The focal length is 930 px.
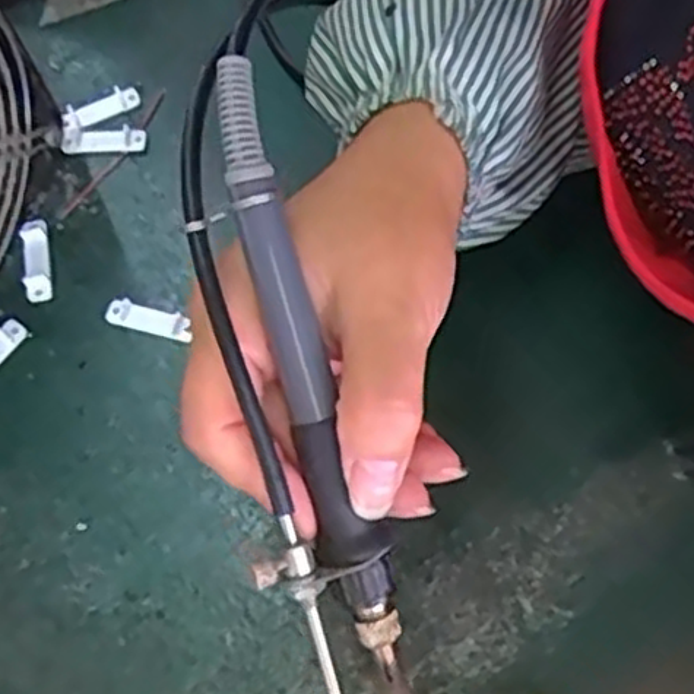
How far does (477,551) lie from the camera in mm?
335

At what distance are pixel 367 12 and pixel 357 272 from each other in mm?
104

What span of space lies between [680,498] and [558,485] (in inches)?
1.76

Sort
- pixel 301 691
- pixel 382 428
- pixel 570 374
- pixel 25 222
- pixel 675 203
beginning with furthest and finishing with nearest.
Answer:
pixel 25 222, pixel 570 374, pixel 301 691, pixel 675 203, pixel 382 428

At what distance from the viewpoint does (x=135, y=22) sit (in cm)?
44.3

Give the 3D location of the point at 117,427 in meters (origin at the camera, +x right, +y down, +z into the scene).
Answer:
(-0.088, 0.031, 0.365)

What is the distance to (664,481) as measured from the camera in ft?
1.123

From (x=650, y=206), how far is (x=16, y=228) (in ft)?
0.834

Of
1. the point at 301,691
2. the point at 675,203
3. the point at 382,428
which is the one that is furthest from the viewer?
the point at 301,691

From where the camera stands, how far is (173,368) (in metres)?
0.373

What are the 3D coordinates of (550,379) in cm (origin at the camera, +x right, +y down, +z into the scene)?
(7.8, 1.2, 35.6)

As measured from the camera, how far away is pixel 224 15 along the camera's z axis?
17.65 inches

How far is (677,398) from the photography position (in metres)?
0.353

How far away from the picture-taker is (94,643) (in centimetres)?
33.4

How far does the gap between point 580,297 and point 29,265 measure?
0.224m

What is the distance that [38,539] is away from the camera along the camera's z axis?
0.348 meters

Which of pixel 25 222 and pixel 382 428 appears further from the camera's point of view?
pixel 25 222

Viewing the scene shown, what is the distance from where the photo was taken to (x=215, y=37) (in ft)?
1.461

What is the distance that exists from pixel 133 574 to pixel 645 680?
0.601 ft

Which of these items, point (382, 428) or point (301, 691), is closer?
point (382, 428)

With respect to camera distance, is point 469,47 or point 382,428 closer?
point 382,428

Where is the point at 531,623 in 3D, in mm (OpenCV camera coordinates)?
(65, 97, 326)

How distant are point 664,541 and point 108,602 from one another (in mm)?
201
